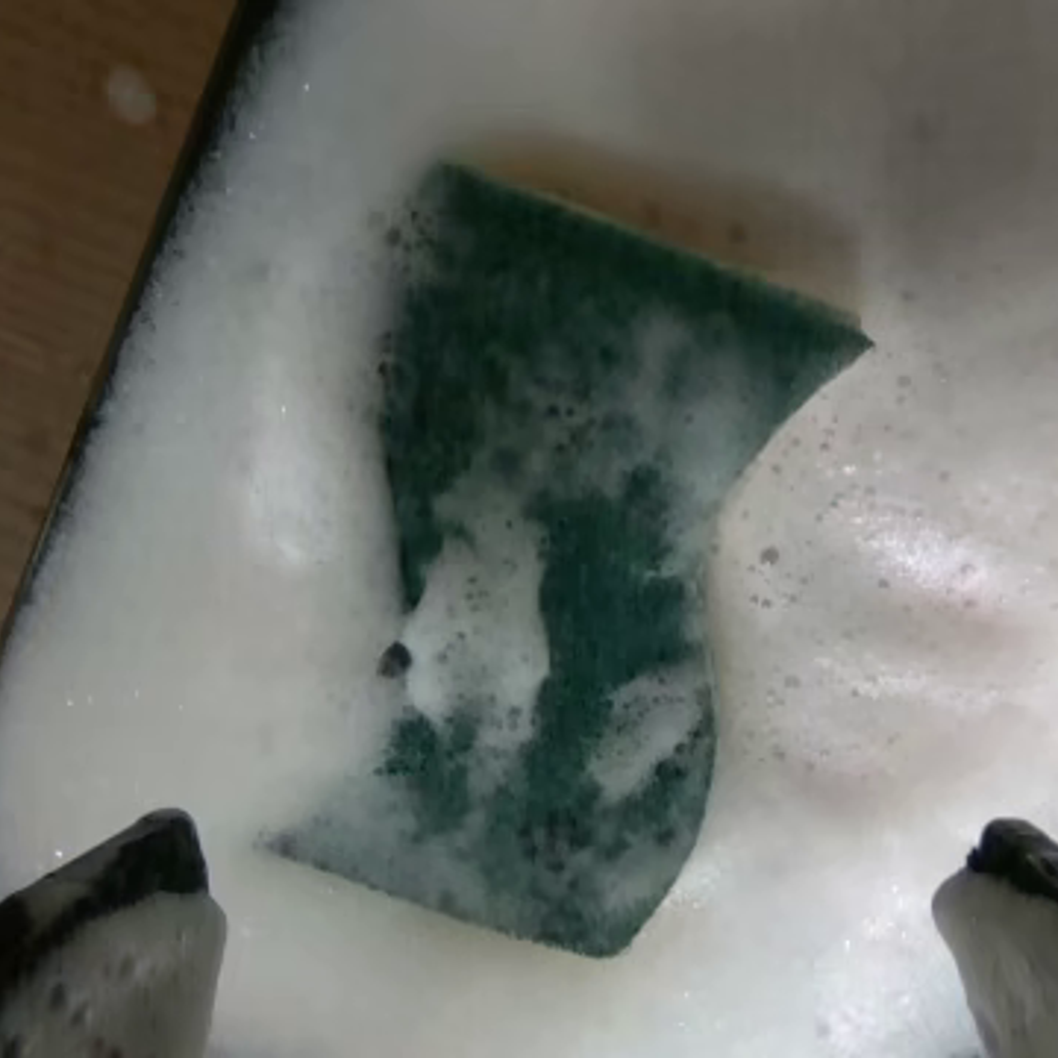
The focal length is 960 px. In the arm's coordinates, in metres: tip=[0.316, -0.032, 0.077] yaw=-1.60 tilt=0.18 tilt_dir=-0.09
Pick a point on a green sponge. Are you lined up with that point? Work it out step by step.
Green sponge: pixel (565, 559)
Going straight down, the gripper lands at: (577, 632)
Gap right in the image: about -0.001 m
Gap up in the image: about 0.012 m
Image right, in the arm's axes = (cos(yaw), sin(yaw)) = (cos(-1.60), sin(-1.60)) = (-0.029, -1.000)
Image up, in the arm's axes = (-sin(yaw), cos(yaw)) = (1.000, -0.029)
Move = gap right * image right + gap up * image up = -0.001 * (-0.029, -1.000) + 0.012 * (1.000, -0.029) = (0.012, 0.001) m
Target = tip + move = (0.316, -0.032) + (0.012, 0.001) = (0.328, -0.031) m
Distance to move = sqrt(0.012^2 + 0.001^2) = 0.012 m
Lined up (within 0.02 m)? 0.012 < 0.02, so yes
